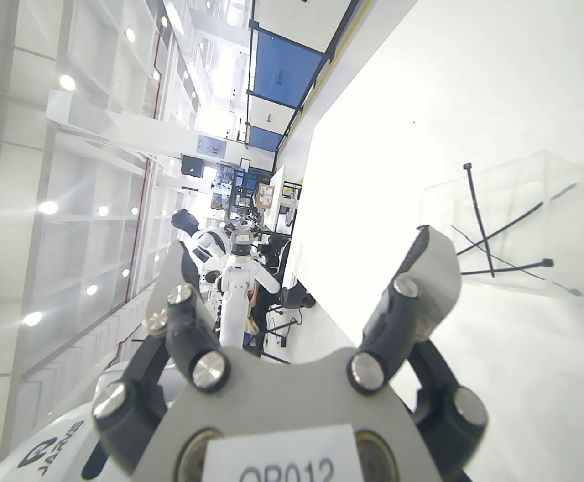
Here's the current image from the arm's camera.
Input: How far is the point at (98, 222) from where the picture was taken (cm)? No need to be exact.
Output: Close to 425 centimeters.
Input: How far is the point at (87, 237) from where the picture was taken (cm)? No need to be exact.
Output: Close to 404 centimeters.
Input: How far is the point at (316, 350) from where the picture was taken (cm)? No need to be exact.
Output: Close to 206 centimeters.
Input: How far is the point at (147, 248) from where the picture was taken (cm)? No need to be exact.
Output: Close to 532 centimeters.
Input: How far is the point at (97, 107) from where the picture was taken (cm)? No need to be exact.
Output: Close to 386 centimeters.
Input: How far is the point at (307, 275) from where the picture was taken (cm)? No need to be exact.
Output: Close to 61 centimeters.
